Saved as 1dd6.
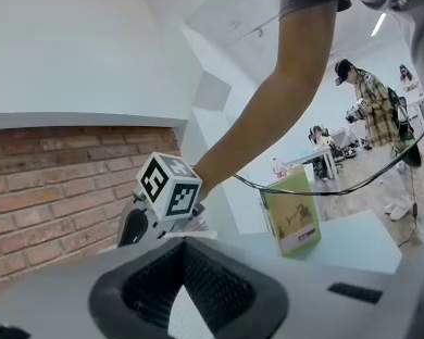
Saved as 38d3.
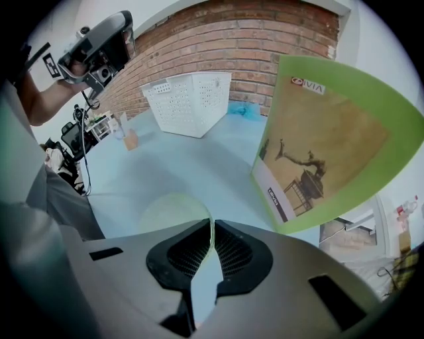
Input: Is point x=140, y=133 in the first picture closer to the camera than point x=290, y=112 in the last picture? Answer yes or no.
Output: no
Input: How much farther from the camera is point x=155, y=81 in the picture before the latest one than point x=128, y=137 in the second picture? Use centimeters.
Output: 41.6 centimetres
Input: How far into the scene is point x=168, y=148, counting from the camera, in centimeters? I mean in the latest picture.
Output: 32.8 centimetres
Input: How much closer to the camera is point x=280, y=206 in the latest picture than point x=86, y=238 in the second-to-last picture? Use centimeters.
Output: 27.2 centimetres
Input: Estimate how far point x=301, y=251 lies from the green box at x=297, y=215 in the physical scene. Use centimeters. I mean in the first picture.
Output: 11.9 centimetres
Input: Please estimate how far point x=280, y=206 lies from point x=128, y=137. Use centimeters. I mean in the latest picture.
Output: 51.5 centimetres
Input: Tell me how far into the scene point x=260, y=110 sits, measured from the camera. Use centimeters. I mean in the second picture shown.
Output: 49.0 centimetres
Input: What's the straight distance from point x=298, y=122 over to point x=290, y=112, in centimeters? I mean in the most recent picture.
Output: 1.7 centimetres
